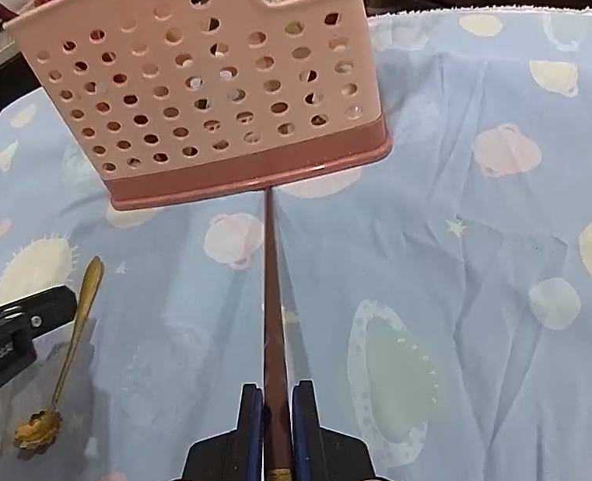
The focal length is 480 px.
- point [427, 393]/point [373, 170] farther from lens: Point [373, 170]
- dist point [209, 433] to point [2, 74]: 63.2 cm
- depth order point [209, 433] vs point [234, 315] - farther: Point [234, 315]
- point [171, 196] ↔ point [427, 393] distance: 19.2 cm
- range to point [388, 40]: 34.3 cm
